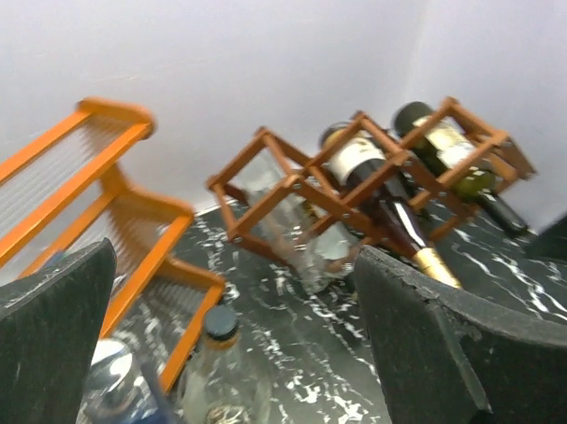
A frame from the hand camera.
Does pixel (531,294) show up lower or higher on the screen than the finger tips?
Lower.

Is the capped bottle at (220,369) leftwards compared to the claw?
Yes.

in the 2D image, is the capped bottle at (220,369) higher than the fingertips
No.

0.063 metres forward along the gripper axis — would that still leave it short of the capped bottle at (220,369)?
No.

